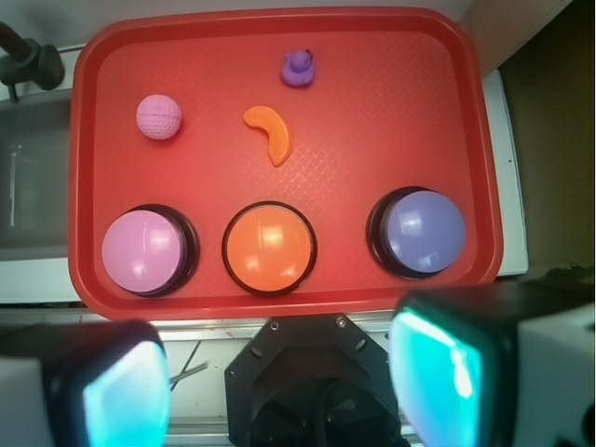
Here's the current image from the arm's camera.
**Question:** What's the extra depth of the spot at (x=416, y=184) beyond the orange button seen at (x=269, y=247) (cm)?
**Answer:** about 4.4 cm

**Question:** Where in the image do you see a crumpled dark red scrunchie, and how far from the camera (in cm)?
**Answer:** can't see any crumpled dark red scrunchie

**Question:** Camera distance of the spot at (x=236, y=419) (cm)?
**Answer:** about 25.2 cm

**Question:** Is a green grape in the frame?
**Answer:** no

